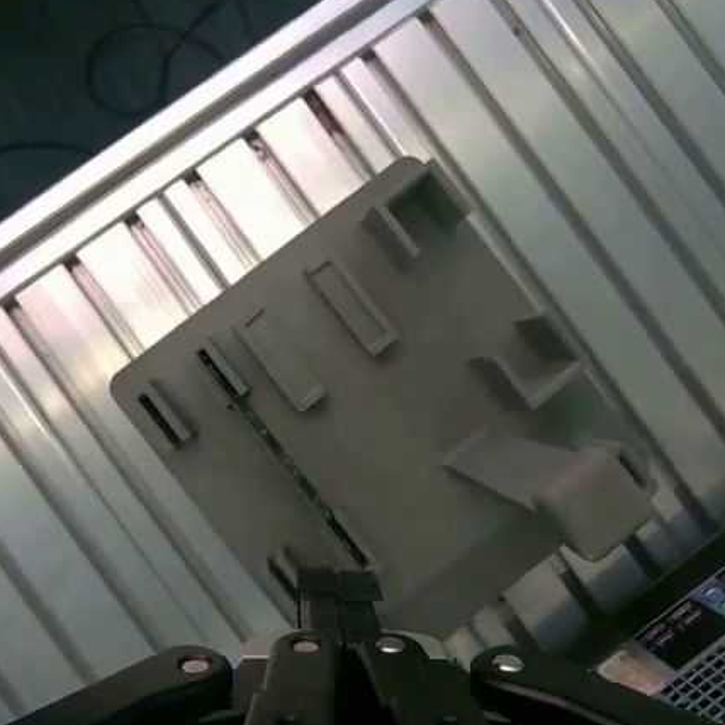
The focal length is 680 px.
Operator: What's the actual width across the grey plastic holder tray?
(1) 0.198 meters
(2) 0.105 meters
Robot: 1
